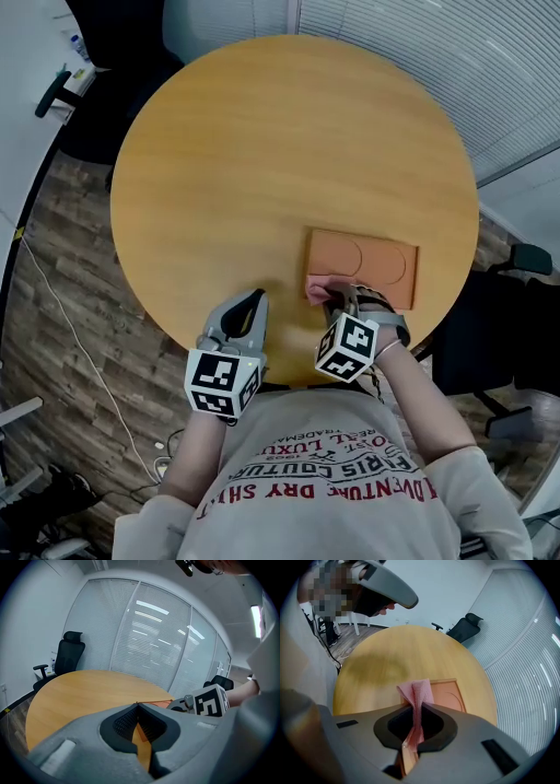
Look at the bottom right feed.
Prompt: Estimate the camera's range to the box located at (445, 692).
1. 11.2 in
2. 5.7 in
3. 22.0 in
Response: 2

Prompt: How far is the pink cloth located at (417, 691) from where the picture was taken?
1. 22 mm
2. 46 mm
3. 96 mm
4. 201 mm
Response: 3

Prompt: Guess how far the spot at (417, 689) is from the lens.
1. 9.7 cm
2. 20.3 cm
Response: 1

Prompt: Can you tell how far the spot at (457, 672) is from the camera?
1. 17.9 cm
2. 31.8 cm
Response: 2

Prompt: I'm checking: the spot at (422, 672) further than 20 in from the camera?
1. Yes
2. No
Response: 2

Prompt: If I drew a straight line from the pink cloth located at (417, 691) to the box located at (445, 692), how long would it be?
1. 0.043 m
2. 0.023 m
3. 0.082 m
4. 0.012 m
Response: 3

